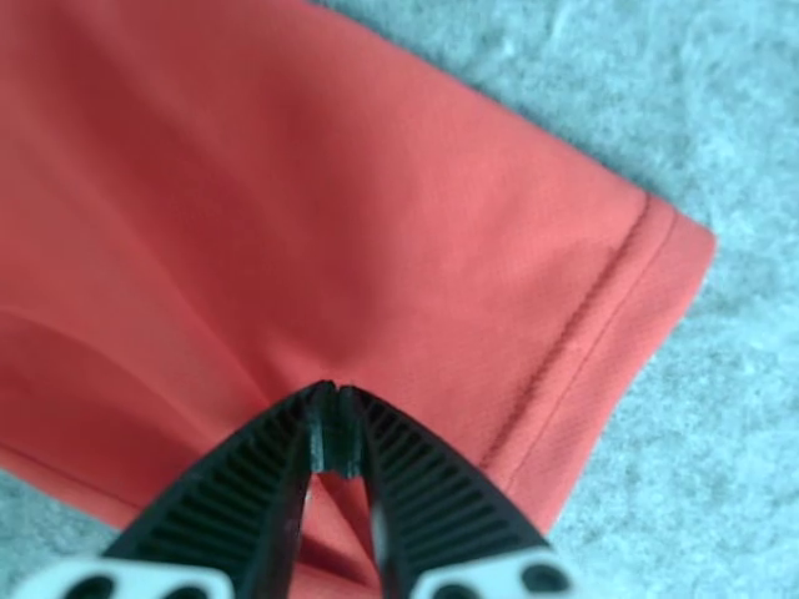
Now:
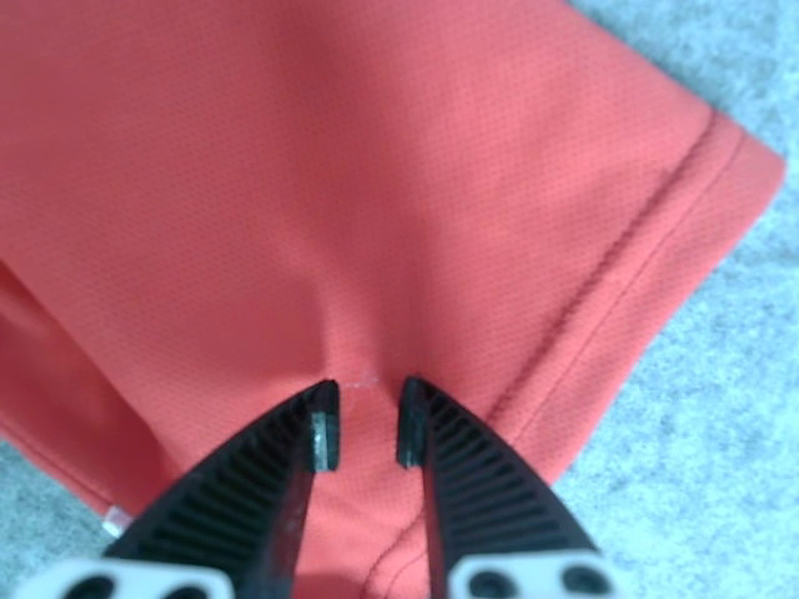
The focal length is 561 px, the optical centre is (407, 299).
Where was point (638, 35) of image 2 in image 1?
[561, 122]
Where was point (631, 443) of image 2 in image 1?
[599, 494]
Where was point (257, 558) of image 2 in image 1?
on the gripper
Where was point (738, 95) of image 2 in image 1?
[658, 167]
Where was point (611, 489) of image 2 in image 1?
[585, 541]
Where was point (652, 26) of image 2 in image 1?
[573, 114]
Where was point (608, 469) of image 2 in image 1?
[581, 521]
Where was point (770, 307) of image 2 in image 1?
[716, 355]
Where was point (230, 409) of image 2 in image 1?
hidden
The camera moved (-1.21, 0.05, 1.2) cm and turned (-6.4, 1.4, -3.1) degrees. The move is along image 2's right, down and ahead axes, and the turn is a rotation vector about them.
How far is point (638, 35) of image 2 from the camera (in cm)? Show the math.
Match in image 1: (561, 122)
Lens distortion: small
Corrected for the turn = (561, 122) rotated by (6.4, -1.4, 3.1) degrees = (564, 60)
Shift in x = 564 - 638 = -74 px
Pixels from centre = 564 - 407 = 157 px
Depth = (focal length * move right - pixels from centre * move ahead) / shift = (561 * (-1.21) - 157 * 1.2) / (-74) = (-678.81 - 188.4) / (-74) = -867.21 / (-74) = 11.7 cm
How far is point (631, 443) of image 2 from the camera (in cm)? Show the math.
Match in image 1: (599, 494)
Lens distortion: small
Corrected for the turn = (599, 494) rotated by (6.4, -1.4, 3.1) degrees = (569, 434)
Shift in x = 569 - 631 = -62 px
Pixels from centre = 569 - 407 = 162 px
Depth = (focal length * move right - pixels from centre * move ahead) / shift = (561 * (-1.21) - 162 * 1.2) / (-62) = (-678.81 - 194.4) / (-62) = -873.21 / (-62) = 14.1 cm
